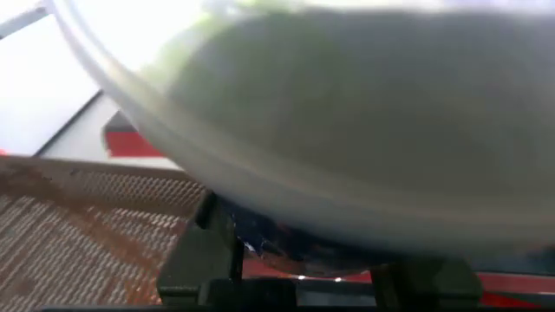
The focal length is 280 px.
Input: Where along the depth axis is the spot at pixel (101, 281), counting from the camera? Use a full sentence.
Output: The spot at pixel (101, 281) lies at roughly 39.9 centimetres from the camera.
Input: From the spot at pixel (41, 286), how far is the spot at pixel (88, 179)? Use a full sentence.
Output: Measured in 3D, the distance from the spot at pixel (41, 286) to the spot at pixel (88, 179) is 15.9 centimetres.
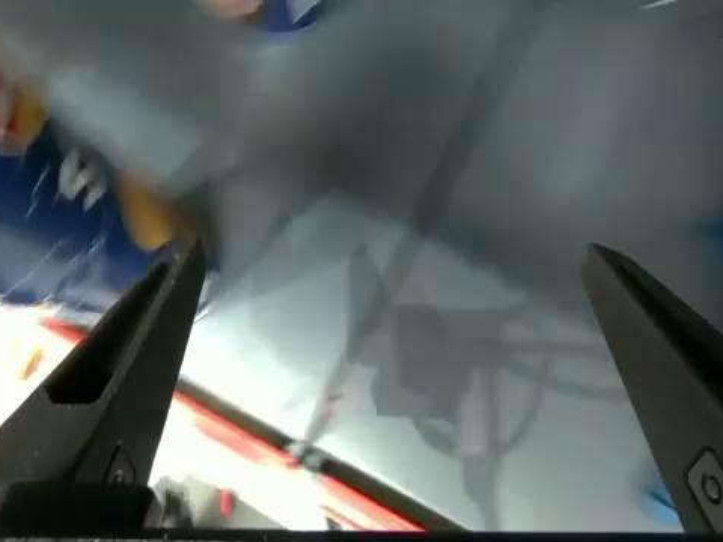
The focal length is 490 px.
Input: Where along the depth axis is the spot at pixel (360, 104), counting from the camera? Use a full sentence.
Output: The spot at pixel (360, 104) lies at roughly 28.4 centimetres from the camera.
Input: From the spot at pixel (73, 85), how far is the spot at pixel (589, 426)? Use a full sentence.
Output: Measured in 3D, the distance from the spot at pixel (73, 85) to the spot at pixel (589, 426) is 34.7 centimetres.
